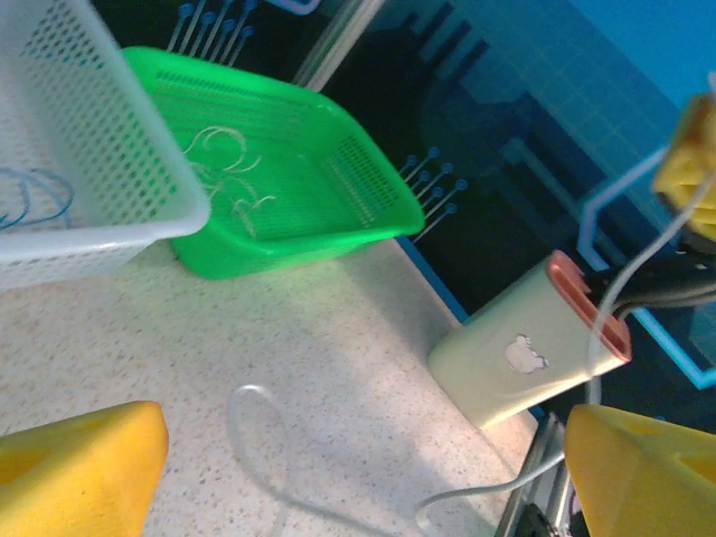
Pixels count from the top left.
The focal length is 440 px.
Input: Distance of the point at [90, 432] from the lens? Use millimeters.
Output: 76
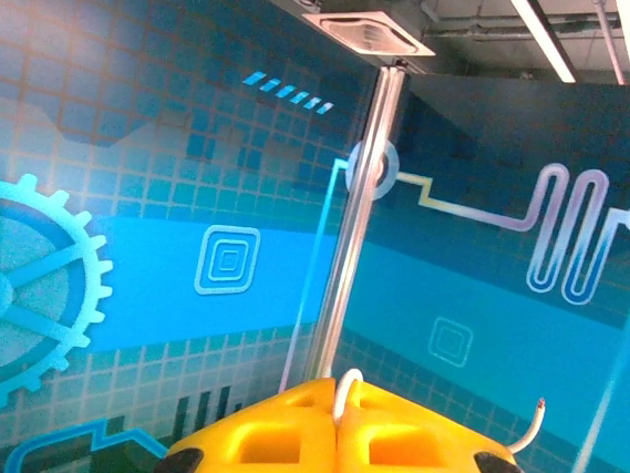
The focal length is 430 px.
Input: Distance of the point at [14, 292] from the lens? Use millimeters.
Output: 498
